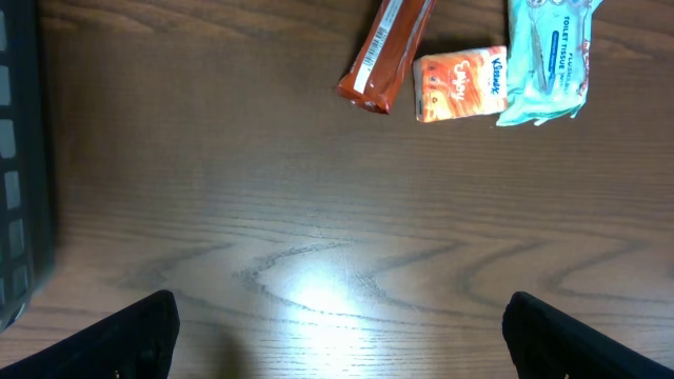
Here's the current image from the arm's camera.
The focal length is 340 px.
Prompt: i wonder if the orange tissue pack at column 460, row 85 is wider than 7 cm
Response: No.

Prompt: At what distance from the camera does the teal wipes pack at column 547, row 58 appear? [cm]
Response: 27.3 cm or so.

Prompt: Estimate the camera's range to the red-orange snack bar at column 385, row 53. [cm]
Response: 27.5 cm.

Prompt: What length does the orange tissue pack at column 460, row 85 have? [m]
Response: That's around 0.075 m.

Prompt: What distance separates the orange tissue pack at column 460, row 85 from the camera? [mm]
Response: Estimated at 279 mm.

